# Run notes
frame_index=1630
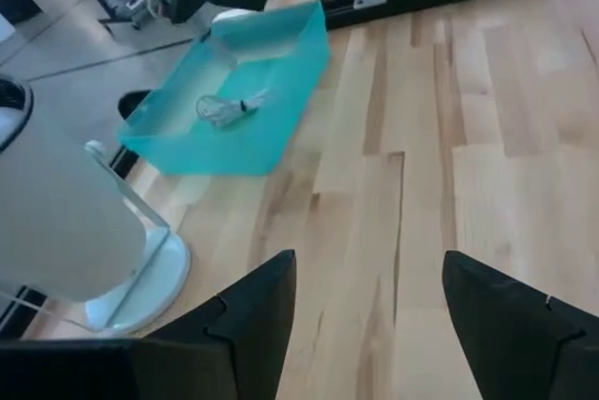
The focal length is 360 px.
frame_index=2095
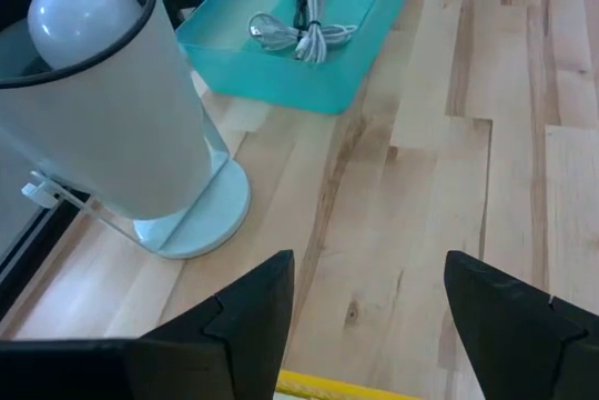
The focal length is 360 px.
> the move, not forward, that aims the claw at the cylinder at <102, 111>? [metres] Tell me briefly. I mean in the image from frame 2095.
Shift it 0.120 m to the left and 0.039 m up.
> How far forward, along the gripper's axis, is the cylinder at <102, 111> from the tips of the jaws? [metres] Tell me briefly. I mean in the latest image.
Roughly 0.073 m.
